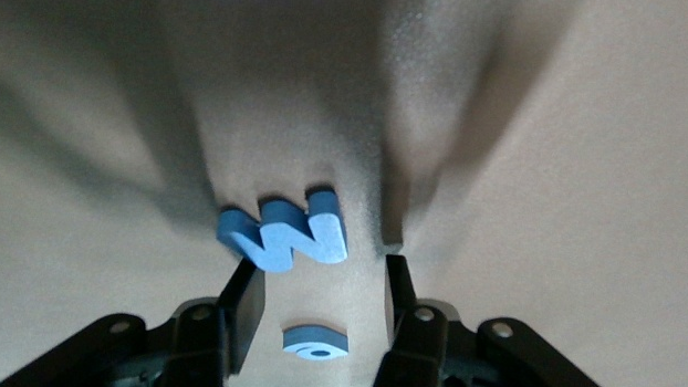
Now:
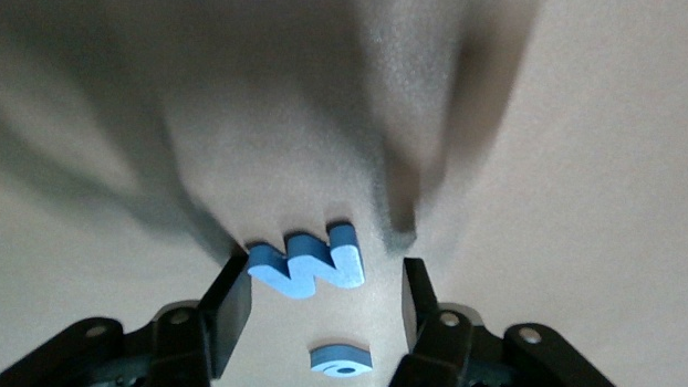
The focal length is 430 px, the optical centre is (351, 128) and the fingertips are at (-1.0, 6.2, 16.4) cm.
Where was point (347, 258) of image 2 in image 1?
[327, 228]
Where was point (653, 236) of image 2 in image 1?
[656, 238]
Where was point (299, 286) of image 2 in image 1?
[274, 259]
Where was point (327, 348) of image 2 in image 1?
[302, 329]
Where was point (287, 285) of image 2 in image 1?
[260, 257]
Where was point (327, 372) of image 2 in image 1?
[300, 353]
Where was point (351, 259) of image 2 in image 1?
[331, 230]
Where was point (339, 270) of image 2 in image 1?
[318, 242]
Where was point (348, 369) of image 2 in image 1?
[323, 352]
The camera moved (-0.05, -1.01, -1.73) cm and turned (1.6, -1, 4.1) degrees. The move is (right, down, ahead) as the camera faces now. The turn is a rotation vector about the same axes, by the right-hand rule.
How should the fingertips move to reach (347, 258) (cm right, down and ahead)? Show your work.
Match in image 1: (327, 228)
Lens distortion: small
With the camera's turn undone = (327, 228) rotated by (-1.6, 1, -4.1) degrees = (342, 242)
Parallax in y = 242 − 258 = -16 px
Pixels from centre = 242 − 128 = 114 px
Depth = (focal length × move down − pixels from centre × move ahead) ÷ parallax = (430 × (-1.01) − 114 × (-1.73)) ÷ (-16) = (-434.3 − (-197.22)) ÷ (-16) = -237.08 ÷ (-16) = 14.8 cm
Right of the camera = (x − centre x) × depth ÷ focal length = (347 − 351) × 14.8 ÷ 430 = -0.1 cm
Down from the camera = (y − centre y) × depth ÷ focal length = (258 − 128) × 14.8 ÷ 430 = 4.5 cm
Offset = (right, down, depth) − fingertips = (-0.1, 4.5, 14.8) − (-1.0, 6.2, 16.4) = (0.9, -1.7, -1.6) cm
Between the fingers? no
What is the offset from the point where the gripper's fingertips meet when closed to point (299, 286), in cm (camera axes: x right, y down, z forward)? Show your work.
Match in image 1: (274, 259)
Lens distortion: small
With the camera's turn undone = (274, 259) rotated by (-1.6, 1, -4.1) degrees = (291, 277)
Parallax in y = 277 − 286 = -9 px, too small to triangulate
Estimated depth ≈ 15.9 cm
Right of the camera = (x − centre x) × depth ÷ focal length = (299 − 351) × 15.9 ÷ 430 = -1.9 cm
Down from the camera = (y − centre y) × depth ÷ focal length = (286 − 128) × 15.9 ÷ 430 = 5.8 cm
Offset = (right, down, depth) − fingertips = (-1.9, 5.8, 15.9) − (-1.0, 6.2, 16.4) = (-0.9, -0.4, -0.5) cm
Between the fingers? yes
